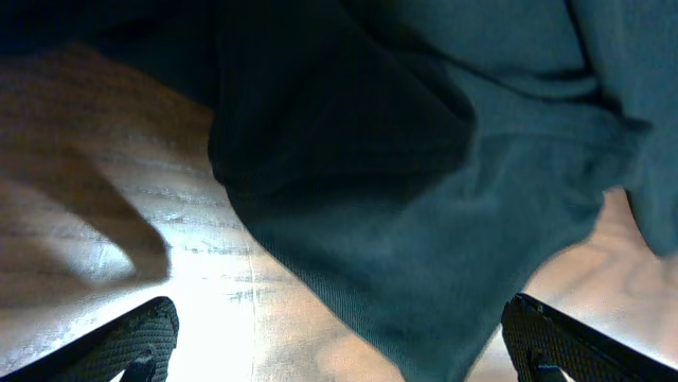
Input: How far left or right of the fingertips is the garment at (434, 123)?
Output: 38 mm right
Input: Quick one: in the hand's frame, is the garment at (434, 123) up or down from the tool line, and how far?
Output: 36 mm up
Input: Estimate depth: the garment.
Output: about 136 mm
